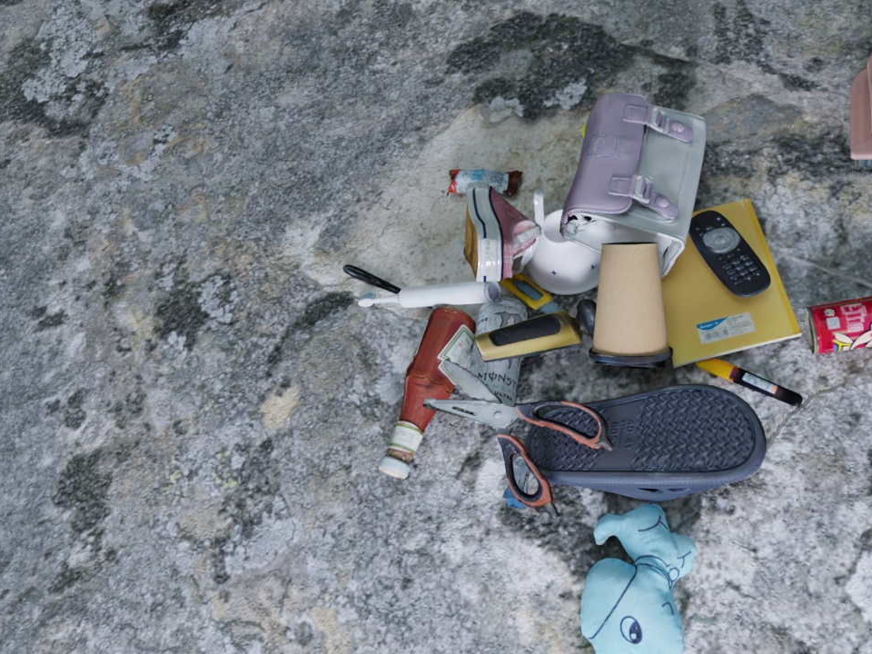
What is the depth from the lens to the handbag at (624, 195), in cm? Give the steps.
Opposite edges: (640, 95), (597, 250)
True size parallel to the image plane ≈ 19.2 cm
Apparent size = √((640 − 597)² + (250 − 95)²) = 161 px
Focal length ≈ 830 px
Distance = focal length × true size / apparent size = 830 × 19.2 / 161 = 99.0 cm
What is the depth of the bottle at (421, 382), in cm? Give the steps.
Opposite edges: (455, 308), (398, 479)
True size parallel to the image plane ≈ 21.0 cm
Apparent size = √((455 − 398)² + (479 − 308)²) = 180 px
Distance = focal length × true size / apparent size = 830 × 21.0 / 180 = 96.8 cm
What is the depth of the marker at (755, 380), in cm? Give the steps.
Opposite edges: (701, 361), (802, 401)
True size parallel to the image plane ≈ 12.0 cm
Apparent size = √((802 − 701)² + (401 − 361)²) = 109 px
Distance = focal length × true size / apparent size = 830 × 12.0 / 109 = 91.4 cm
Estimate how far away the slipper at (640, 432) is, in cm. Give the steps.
Opposite edges: (532, 460), (763, 429)
True size parallel to the image plane ≈ 24.5 cm
Apparent size = √((763 − 532)² + (460 − 429)²) = 233 px
Distance = focal length × true size / apparent size = 830 × 24.5 / 233 = 87.3 cm
